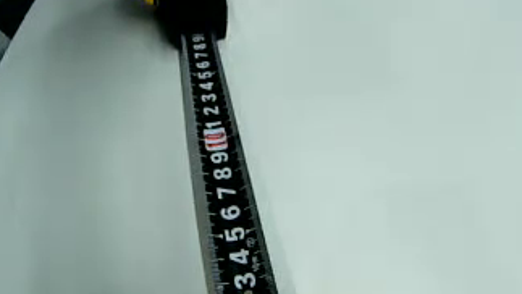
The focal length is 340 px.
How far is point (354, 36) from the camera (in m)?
0.227
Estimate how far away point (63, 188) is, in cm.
16.7
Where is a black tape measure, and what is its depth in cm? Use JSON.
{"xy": [241, 273], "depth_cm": 12.7}
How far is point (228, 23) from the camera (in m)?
0.241
